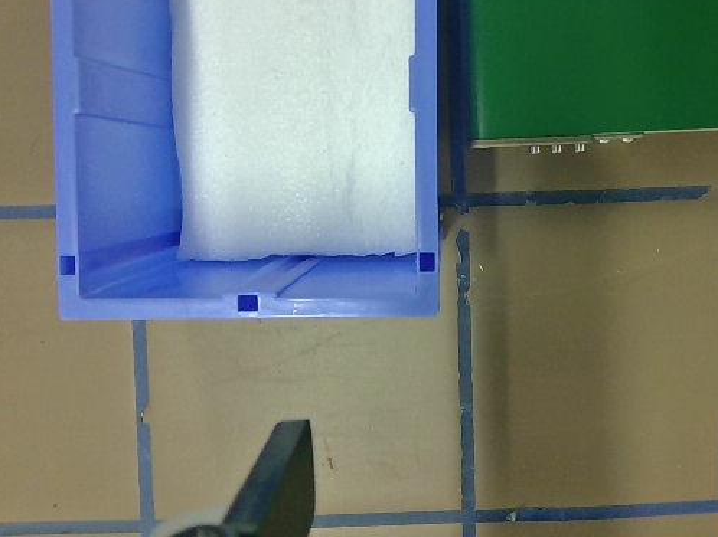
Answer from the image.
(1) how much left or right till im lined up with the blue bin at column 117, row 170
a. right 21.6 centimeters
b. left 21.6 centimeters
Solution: b
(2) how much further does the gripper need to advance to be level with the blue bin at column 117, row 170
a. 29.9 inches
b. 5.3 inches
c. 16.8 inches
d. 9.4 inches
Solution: d
